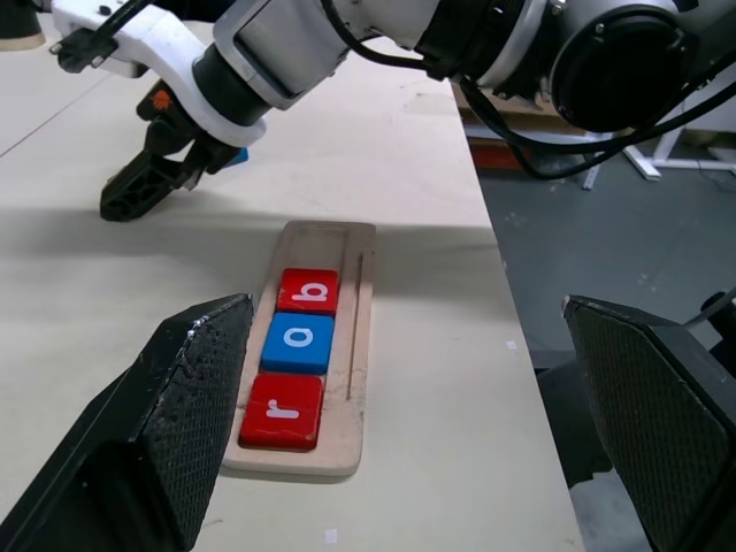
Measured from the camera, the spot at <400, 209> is 0.345 m away.
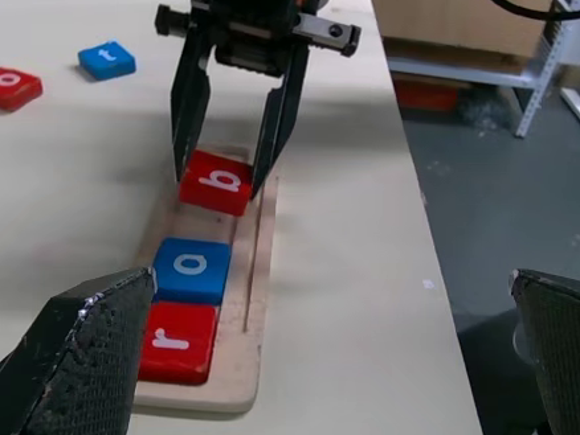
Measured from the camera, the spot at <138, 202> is 0.280 m away.
